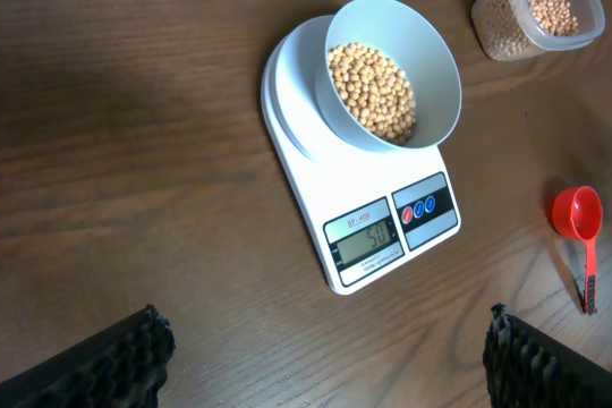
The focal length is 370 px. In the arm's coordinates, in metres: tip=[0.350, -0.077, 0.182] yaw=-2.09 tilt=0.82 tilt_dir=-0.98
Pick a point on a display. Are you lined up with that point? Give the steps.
Display: at (371, 237)
Going straight down, the gripper lands at: (212, 309)
Offset right in the picture ≈ 0.121 m
Offset up in the picture ≈ 0.060 m
Picture right, in the arm's axes = (cos(yaw), sin(yaw)) = (cos(-2.09), sin(-2.09)) = (-0.496, -0.868)
Picture up, in the arm's axes = (-sin(yaw), cos(yaw)) = (0.868, -0.496)
Move = offset right × picture right + offset up × picture up = 0.121 × (-0.496, -0.868) + 0.060 × (0.868, -0.496) = (-0.008, -0.135) m
Goal = tip + move = (0.350, -0.077) + (-0.008, -0.135) = (0.342, -0.212) m
Length of the move = √((-0.008)² + (-0.135)²) = 0.135 m
Lined up (within 0.02 m)? 0.135 ≥ 0.02, so no
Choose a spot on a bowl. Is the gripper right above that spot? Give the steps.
Bowl: at (436, 57)
Going straight down, the gripper lands at: (212, 309)
Offset right in the picture ≈ 0.148 m
Offset up in the picture ≈ 0.203 m
Picture right, in the arm's axes = (cos(yaw), sin(yaw)) = (cos(-2.09), sin(-2.09)) = (-0.496, -0.868)
Picture up, in the arm's axes = (-sin(yaw), cos(yaw)) = (0.868, -0.496)
Move = offset right × picture right + offset up × picture up = 0.148 × (-0.496, -0.868) + 0.203 × (0.868, -0.496) = (0.103, -0.229) m
Goal = tip + move = (0.350, -0.077) + (0.103, -0.229) = (0.453, -0.306) m
Length of the move = √(0.103² + (-0.229)²) = 0.251 m
Lined up (within 0.02 m)? 0.251 ≥ 0.02, so no
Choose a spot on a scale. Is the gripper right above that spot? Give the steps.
Scale: at (307, 193)
Going straight down, the gripper lands at: (212, 309)
Offset right in the picture ≈ 0.060 m
Offset up in the picture ≈ 0.088 m
Picture right, in the arm's axes = (cos(yaw), sin(yaw)) = (cos(-2.09), sin(-2.09)) = (-0.496, -0.868)
Picture up, in the arm's axes = (-sin(yaw), cos(yaw)) = (0.868, -0.496)
Move = offset right × picture right + offset up × picture up = 0.060 × (-0.496, -0.868) + 0.088 × (0.868, -0.496) = (0.047, -0.096) m
Goal = tip + move = (0.350, -0.077) + (0.047, -0.096) = (0.397, -0.173) m
Length of the move = √(0.047² + (-0.096)²) = 0.107 m
Lined up (within 0.02 m)? 0.107 ≥ 0.02, so no
